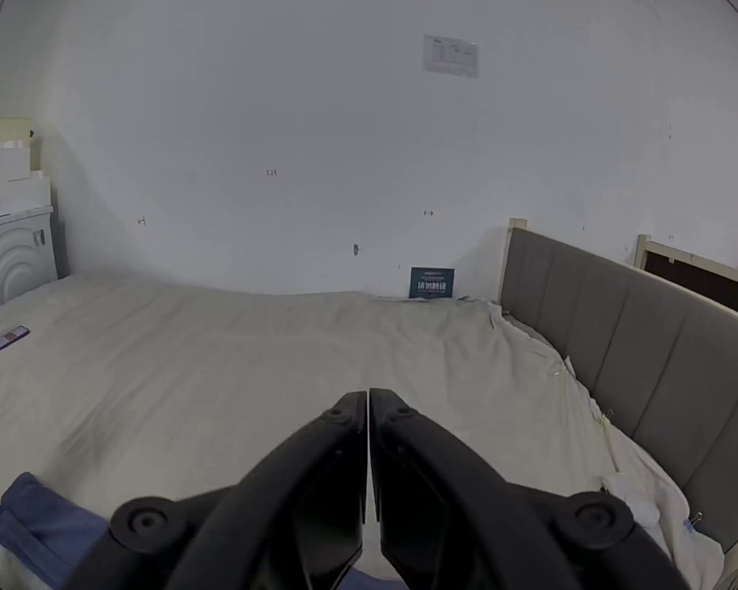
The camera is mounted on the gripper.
[request] Is the spot at pixel (x=215, y=91) more distant from the camera than 2000 millimetres? True or false?
[reply] false
[request] Checking: how far is the spot at pixel (x=539, y=419) from the spot at pixel (x=215, y=91)?
[reply] 1475 millimetres
[request] The spot at pixel (x=471, y=22) further away than the spot at pixel (x=109, y=220)? True or false?
[reply] false
[request] please estimate depth for the spot at pixel (x=539, y=419)
[reply] 528 millimetres
[request] The spot at pixel (x=494, y=301) is how far from the camera?
[reply] 1250 millimetres
[request] Depth estimate for the spot at pixel (x=420, y=168), please.
[reply] 1094 millimetres
[request] Please tell me the depth of the spot at pixel (x=635, y=125) as seen from the camera.
[reply] 994 millimetres
